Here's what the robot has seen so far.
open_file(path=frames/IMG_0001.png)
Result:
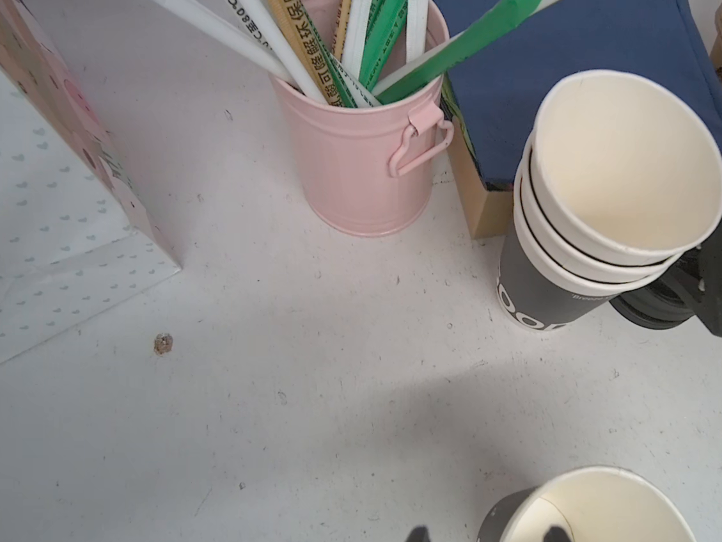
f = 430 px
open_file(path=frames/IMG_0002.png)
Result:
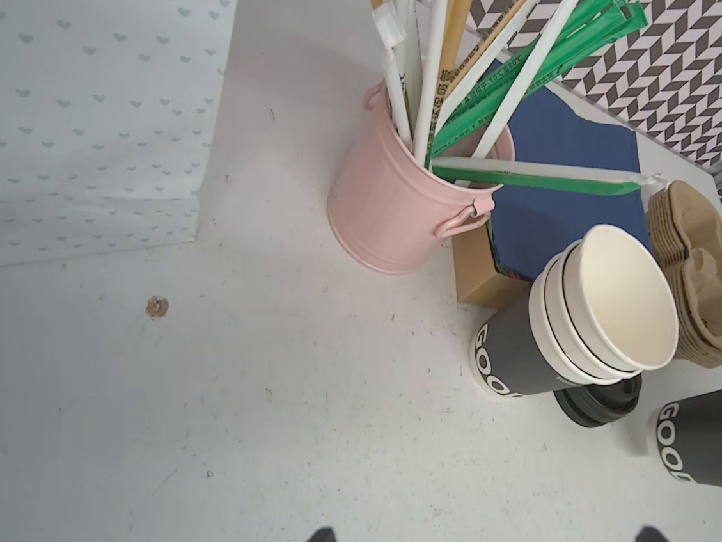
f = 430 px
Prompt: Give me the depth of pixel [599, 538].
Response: about 0.319 meters

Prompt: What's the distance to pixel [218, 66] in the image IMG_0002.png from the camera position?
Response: about 0.187 meters

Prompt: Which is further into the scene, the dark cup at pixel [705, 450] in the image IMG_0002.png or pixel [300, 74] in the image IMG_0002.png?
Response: pixel [300, 74] in the image IMG_0002.png

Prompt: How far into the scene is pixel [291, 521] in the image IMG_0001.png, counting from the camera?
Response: about 0.251 meters

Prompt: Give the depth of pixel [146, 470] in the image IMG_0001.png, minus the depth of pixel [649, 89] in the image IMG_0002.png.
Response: -0.315 meters

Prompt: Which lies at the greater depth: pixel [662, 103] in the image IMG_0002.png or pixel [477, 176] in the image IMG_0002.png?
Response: pixel [662, 103] in the image IMG_0002.png

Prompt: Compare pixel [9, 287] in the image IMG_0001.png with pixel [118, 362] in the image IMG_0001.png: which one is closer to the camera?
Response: pixel [9, 287] in the image IMG_0001.png

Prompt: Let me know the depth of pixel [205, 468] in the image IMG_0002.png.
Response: about 0.260 meters

